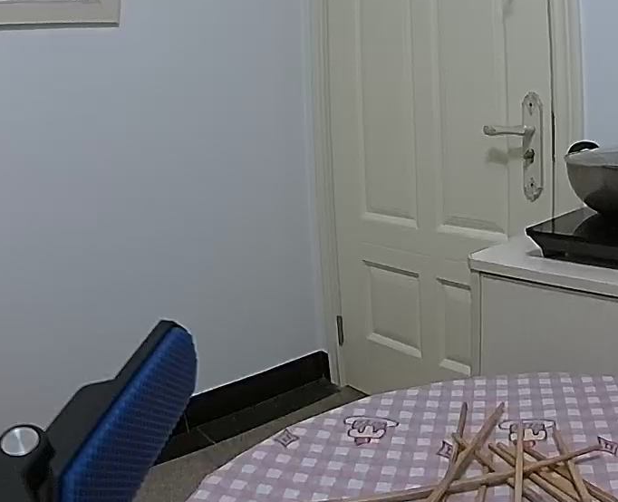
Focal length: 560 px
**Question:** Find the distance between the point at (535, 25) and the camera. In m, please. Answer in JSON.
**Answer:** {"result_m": 1.13}

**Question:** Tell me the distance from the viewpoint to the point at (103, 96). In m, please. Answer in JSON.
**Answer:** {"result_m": 1.48}

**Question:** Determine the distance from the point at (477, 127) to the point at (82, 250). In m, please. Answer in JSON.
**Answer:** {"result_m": 1.13}

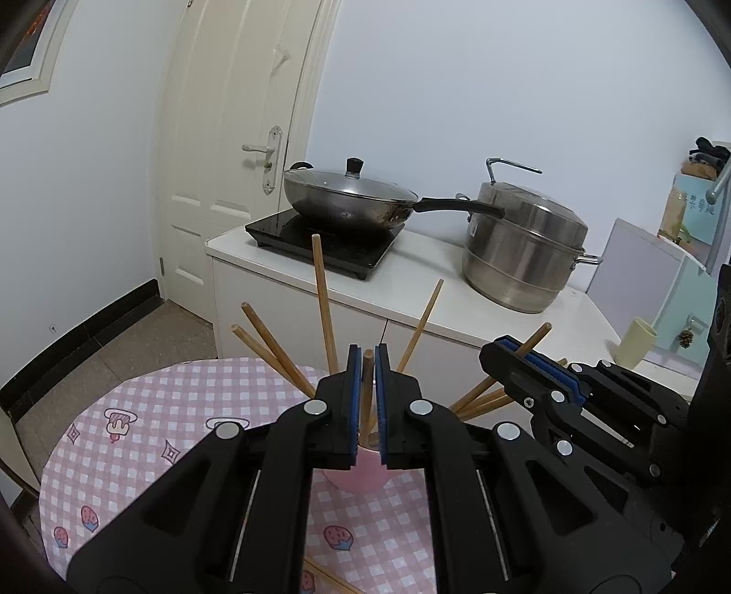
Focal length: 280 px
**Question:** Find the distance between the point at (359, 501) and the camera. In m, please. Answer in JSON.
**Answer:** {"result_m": 0.23}

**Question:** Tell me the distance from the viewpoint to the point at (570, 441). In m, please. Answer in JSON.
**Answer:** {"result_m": 0.07}

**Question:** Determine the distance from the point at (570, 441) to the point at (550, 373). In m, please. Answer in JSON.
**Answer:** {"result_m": 0.04}

